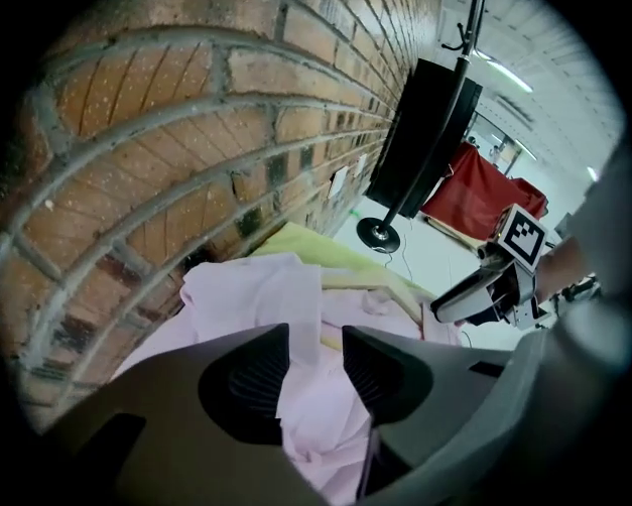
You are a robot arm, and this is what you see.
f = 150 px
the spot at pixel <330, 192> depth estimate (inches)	20.2
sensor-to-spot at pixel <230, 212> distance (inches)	7.8
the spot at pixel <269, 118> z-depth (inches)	6.3
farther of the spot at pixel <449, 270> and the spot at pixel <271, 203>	spot at pixel <449, 270>
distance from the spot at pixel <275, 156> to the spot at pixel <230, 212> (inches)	4.4
